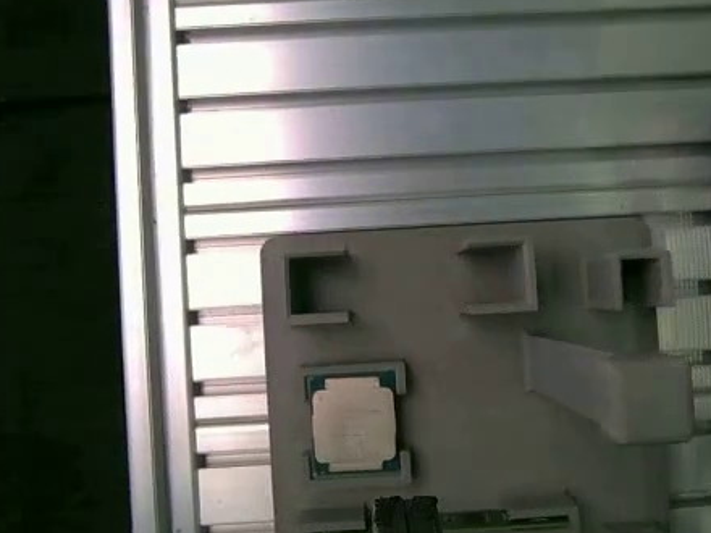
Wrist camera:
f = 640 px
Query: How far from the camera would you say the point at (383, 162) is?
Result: about 36.3 centimetres
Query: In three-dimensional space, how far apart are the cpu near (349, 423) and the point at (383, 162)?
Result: about 14.5 centimetres
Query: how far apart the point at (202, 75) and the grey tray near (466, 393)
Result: about 23.1 centimetres
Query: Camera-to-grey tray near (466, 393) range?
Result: about 35.0 centimetres
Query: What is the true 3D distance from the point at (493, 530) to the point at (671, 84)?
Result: about 26.8 centimetres
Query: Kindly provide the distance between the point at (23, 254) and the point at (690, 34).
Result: about 117.4 centimetres
